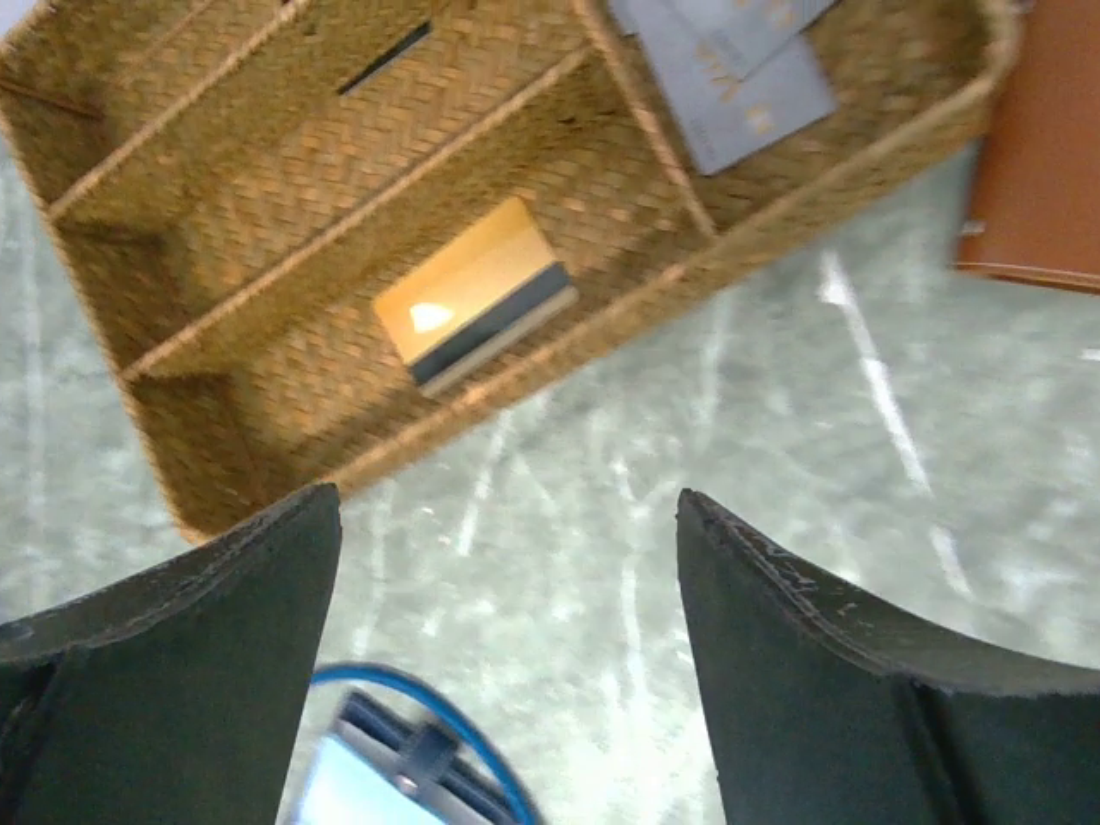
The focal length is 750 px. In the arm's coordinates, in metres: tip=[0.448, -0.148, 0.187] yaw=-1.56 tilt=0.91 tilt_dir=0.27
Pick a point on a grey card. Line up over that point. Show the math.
Grey card: at (738, 116)
Spot straight below the gripper: (653, 453)
Error right in the image ≈ 0.034 m
Error up in the image ≈ 0.135 m
Image right, in the arm's axes = (cos(yaw), sin(yaw)) = (cos(-1.56), sin(-1.56)) = (0.011, -1.000)
Image up, in the arm's axes = (-sin(yaw), cos(yaw)) = (1.000, 0.011)
Move = error right · image right + error up · image up = 0.034 · (0.011, -1.000) + 0.135 · (1.000, 0.011) = (0.135, -0.033) m
Goal = tip + move = (0.448, -0.148) + (0.135, -0.033) = (0.583, -0.181) m
Length of the move = √(0.135² + (-0.033)²) = 0.139 m
Lined up before the move (within 0.02 m)? 0.139 ≥ 0.02, so no
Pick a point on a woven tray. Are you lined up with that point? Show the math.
Woven tray: at (246, 193)
Spot straight below the gripper: (653, 453)
Error right in the image ≈ -0.203 m
Error up in the image ≈ 0.124 m
Image right, in the arm's axes = (cos(yaw), sin(yaw)) = (cos(-1.56), sin(-1.56)) = (0.011, -1.000)
Image up, in the arm's axes = (-sin(yaw), cos(yaw)) = (1.000, 0.011)
Move = error right · image right + error up · image up = -0.203 · (0.011, -1.000) + 0.124 · (1.000, 0.011) = (0.122, 0.204) m
Goal = tip + move = (0.448, -0.148) + (0.122, 0.204) = (0.570, 0.056) m
Length of the move = √(0.122² + 0.204²) = 0.238 m
Lined up (within 0.02 m)? 0.238 ≥ 0.02, so no
